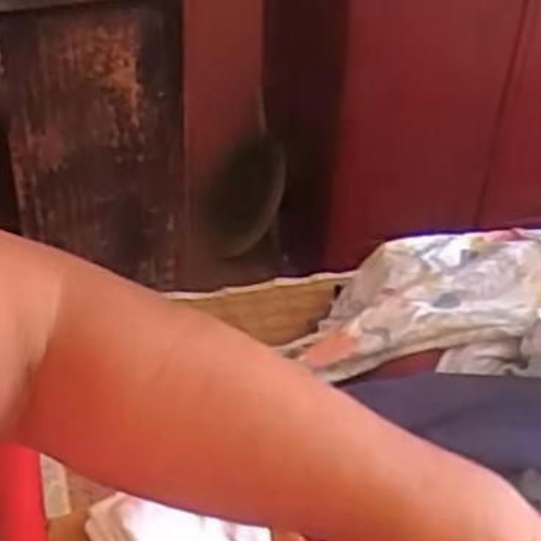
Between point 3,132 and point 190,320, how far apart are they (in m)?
1.149

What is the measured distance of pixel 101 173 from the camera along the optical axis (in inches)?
60.01

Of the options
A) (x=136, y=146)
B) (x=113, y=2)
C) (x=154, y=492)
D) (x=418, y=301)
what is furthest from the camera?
(x=136, y=146)

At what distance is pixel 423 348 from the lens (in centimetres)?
108.8

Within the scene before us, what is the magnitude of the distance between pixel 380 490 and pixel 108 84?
3.949 feet

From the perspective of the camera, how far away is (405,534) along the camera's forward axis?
0.362 m

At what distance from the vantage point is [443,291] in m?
1.136

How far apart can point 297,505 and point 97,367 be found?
0.101 m

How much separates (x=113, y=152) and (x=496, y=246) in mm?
674

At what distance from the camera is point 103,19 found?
138.7 centimetres

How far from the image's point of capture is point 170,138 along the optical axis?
1522 millimetres

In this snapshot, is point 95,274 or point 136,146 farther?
point 136,146

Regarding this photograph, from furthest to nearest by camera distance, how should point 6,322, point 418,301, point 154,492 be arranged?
point 418,301 > point 154,492 > point 6,322

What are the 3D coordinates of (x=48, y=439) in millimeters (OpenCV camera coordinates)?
(-96, 73, 378)

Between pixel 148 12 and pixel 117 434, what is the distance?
44.53 inches

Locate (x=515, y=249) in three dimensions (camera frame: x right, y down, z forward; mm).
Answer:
(308, -27, 1154)

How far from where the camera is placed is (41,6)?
1362mm

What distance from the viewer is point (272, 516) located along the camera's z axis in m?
0.378

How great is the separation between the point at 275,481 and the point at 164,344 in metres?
0.073

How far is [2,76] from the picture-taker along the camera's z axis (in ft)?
4.429

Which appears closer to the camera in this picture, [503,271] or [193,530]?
[193,530]

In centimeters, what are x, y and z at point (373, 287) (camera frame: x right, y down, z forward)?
(13.8, 2.2, 121.7)

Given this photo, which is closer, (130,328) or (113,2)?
(130,328)
